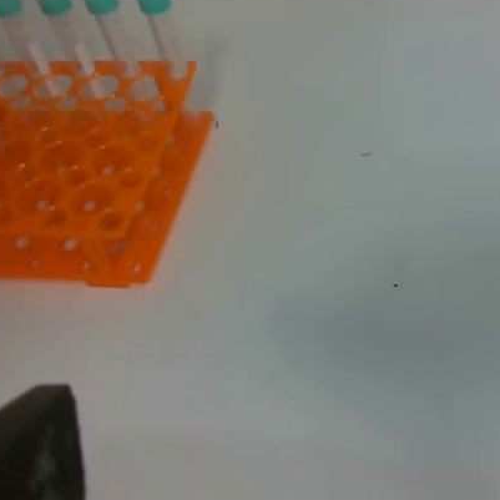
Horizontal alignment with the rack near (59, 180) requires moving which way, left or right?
Left

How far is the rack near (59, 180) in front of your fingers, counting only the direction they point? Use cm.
Approx. 37.7 centimeters

